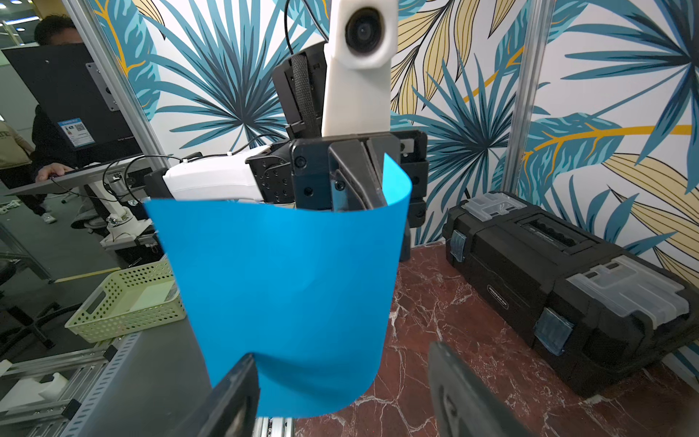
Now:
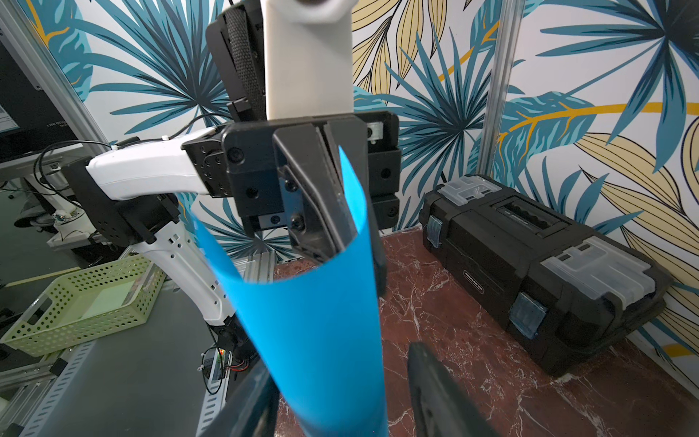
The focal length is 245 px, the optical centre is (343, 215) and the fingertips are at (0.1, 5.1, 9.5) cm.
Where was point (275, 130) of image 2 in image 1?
[331, 144]
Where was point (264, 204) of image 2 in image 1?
[316, 201]
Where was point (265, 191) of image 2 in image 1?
[318, 191]
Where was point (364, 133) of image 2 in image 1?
[398, 147]
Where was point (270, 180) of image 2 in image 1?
[323, 182]
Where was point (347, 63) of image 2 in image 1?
[387, 95]
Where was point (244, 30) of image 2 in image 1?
[305, 70]
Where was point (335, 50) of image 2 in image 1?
[377, 87]
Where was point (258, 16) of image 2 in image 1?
[316, 60]
